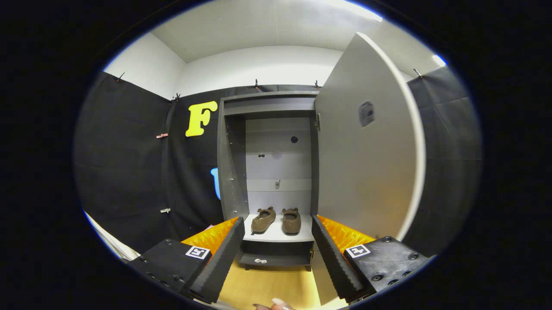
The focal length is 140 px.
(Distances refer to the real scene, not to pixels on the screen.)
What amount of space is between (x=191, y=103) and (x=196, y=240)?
48.44 inches

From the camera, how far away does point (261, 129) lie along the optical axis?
2.388ft

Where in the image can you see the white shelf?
(276,234)

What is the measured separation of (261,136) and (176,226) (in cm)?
108.2

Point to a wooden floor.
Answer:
(267, 286)

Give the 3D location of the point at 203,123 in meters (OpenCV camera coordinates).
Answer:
(-0.560, -0.317, 0.907)

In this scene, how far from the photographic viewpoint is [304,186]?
71.7cm

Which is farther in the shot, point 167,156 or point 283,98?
point 167,156

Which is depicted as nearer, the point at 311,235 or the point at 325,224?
the point at 325,224

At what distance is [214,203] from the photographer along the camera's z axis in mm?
901

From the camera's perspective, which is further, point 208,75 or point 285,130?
point 208,75

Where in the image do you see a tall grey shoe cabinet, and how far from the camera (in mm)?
(267, 172), 729 mm

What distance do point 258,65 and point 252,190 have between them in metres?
1.148

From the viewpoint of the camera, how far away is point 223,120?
1.584 feet

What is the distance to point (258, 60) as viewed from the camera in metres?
0.949

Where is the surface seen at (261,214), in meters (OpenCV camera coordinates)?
(-0.084, 0.289, 0.617)

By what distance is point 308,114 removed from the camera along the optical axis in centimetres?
56.5

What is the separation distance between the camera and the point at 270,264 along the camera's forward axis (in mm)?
477

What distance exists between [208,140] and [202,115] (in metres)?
0.237

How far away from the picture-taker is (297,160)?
2.362 feet
